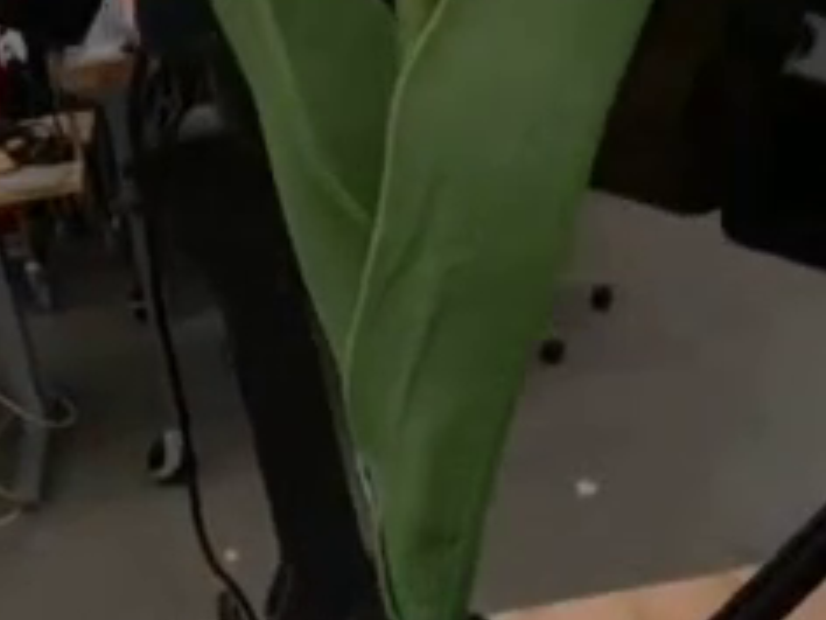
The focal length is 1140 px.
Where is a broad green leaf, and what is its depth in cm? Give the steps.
Position in the image: (519, 57)
Edge pixels: (385, 178), (572, 238)
Size in the image = √((572 − 385)² + (238 − 178)²) = 196 px
True size ≈ 1.7 cm
Depth = focal length × true size ÷ size in the image = 1140 × 1.7 ÷ 196 = 9.9 cm
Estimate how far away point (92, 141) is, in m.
2.67
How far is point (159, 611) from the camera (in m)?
2.34
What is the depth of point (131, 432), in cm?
301.0
